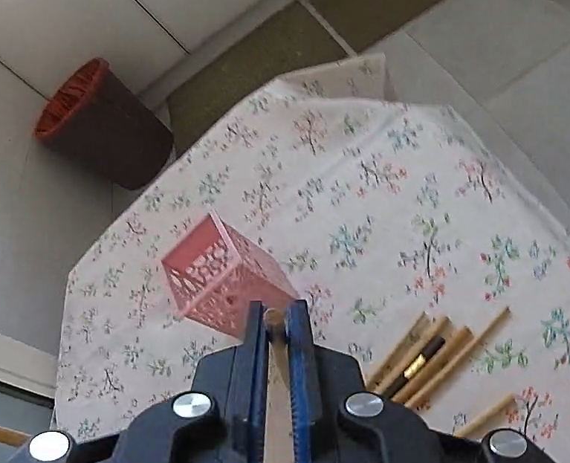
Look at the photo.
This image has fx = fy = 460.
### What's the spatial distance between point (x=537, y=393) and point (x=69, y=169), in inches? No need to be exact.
Around 47 inches.

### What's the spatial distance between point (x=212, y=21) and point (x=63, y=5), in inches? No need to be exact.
Around 17 inches.

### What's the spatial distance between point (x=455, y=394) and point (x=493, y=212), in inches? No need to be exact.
Around 6 inches.

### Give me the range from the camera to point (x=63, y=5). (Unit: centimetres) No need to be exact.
Around 100 centimetres.

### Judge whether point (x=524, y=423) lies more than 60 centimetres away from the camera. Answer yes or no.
No.

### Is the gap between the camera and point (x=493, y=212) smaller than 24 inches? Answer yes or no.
Yes.

